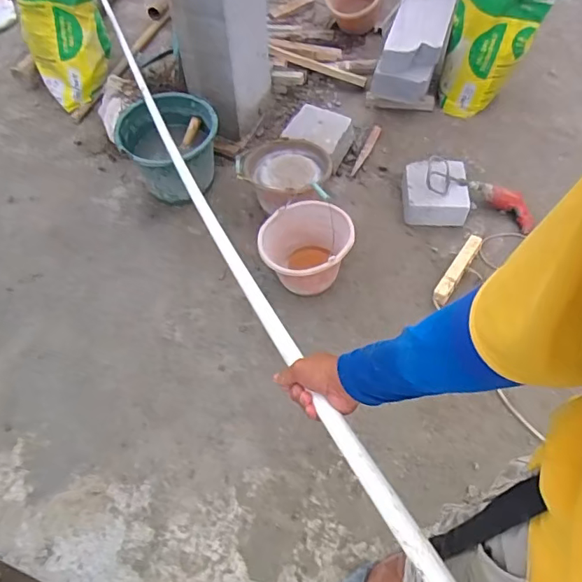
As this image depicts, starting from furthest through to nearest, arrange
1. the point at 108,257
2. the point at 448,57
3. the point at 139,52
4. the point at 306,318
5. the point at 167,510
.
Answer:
the point at 139,52 > the point at 448,57 > the point at 108,257 > the point at 306,318 > the point at 167,510

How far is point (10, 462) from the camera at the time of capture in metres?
1.37

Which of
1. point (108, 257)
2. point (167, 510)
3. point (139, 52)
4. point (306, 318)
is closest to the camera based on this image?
point (167, 510)

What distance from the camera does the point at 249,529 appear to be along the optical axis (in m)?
1.25

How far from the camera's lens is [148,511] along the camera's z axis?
1284mm

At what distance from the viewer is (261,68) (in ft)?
6.57

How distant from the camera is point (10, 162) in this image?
1991 mm

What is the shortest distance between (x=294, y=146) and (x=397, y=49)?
0.56 meters

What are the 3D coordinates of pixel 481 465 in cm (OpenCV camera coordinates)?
(50.0, 45.7, 132.6)

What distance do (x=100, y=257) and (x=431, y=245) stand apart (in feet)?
3.65

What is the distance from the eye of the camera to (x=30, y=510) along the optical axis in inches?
51.19

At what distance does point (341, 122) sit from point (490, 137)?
588 mm

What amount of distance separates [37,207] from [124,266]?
1.573 ft

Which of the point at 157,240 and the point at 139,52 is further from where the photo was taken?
the point at 139,52

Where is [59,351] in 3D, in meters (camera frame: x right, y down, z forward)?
(-0.704, 0.184, 1.535)

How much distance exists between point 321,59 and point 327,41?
0.17m

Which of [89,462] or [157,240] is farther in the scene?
[157,240]

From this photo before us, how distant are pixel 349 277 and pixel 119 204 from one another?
892mm

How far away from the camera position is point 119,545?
124.2cm

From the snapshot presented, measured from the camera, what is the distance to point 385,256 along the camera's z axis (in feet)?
5.42

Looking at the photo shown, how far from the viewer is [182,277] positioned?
5.380ft

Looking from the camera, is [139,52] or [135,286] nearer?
[135,286]

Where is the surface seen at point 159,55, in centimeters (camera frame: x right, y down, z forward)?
(-61.5, -110.3, 237.1)
